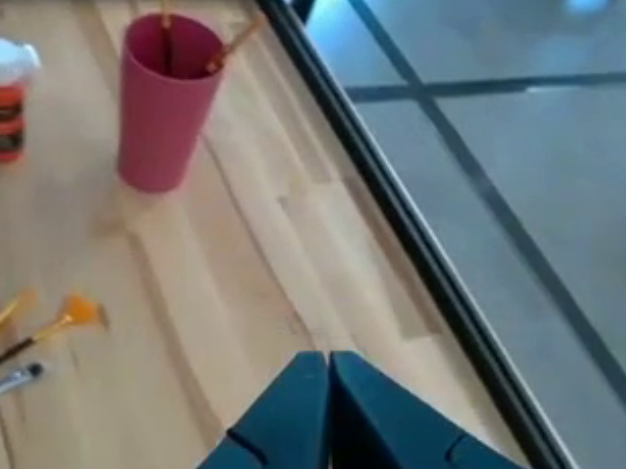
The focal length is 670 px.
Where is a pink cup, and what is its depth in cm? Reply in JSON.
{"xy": [166, 102], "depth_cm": 47.4}
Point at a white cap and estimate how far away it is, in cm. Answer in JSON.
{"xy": [7, 60], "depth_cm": 46.4}
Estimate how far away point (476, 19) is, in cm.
268.0
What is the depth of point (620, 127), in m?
2.50
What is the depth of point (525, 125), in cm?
233.5
